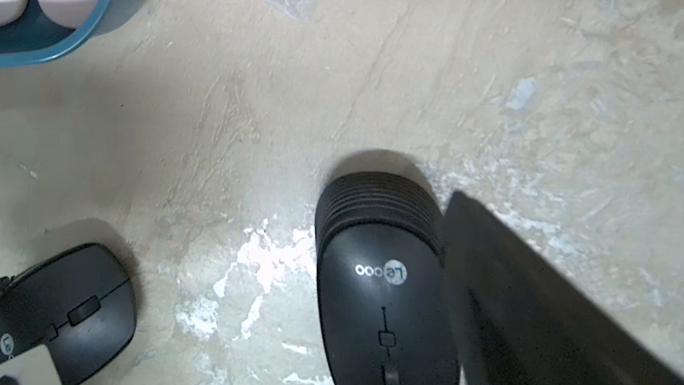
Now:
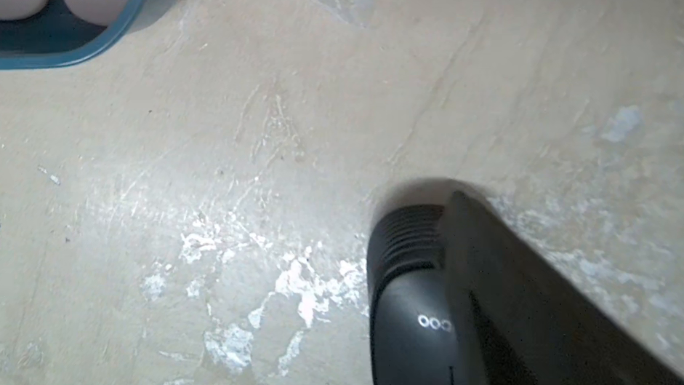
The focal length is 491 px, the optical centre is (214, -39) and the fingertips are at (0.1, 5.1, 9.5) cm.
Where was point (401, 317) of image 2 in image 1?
[341, 269]
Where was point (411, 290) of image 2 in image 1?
[348, 244]
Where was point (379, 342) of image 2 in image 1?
[324, 296]
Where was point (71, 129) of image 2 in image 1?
[49, 125]
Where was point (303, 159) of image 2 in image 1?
[259, 141]
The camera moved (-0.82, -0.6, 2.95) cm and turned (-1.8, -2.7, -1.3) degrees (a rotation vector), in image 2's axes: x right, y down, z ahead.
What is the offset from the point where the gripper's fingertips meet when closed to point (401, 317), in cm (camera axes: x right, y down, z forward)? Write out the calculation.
Same point in image 1: (341, 269)
Lens distortion: small
With the camera's turn undone = (341, 269) rotated by (1.8, 2.7, 1.3) degrees = (356, 255)
Disparity in y = 255 - 317 = -62 px
Pixels from centre = 255 - (-39) = 294 px
Depth = (focal length * move down - pixels from centre * move ahead) / disparity = (491 * (-0.6) - 294 * 2.95) / (-62) = (-294.6 - 867.3) / (-62) = -1161.9 / (-62) = 18.7 cm
Right of the camera: about 7.2 cm
Down from the camera: about 12.7 cm
From the fingertips = (right, down, depth) - fingertips = (7.2, 12.7, 18.7) - (0.1, 5.1, 9.5) = (7.1, 7.6, 9.2) cm
Between the fingers? no
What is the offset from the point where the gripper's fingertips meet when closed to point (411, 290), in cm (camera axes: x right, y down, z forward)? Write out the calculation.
Same point in image 1: (348, 244)
Lens distortion: small
With the camera's turn undone = (348, 244) rotated by (1.8, 2.7, 1.3) degrees = (364, 231)
Disparity in y = 231 - 290 = -59 px
Pixels from centre = 231 - (-39) = 270 px
Depth = (focal length * move down - pixels from centre * move ahead) / disparity = (491 * (-0.6) - 270 * 2.95) / (-59) = (-294.6 - 796.5) / (-59) = -1091.1 / (-59) = 18.5 cm
Right of the camera: about 7.4 cm
Down from the camera: about 11.6 cm
From the fingertips = (right, down, depth) - fingertips = (7.4, 11.6, 18.5) - (0.1, 5.1, 9.5) = (7.3, 6.5, 9.0) cm
Between the fingers? no
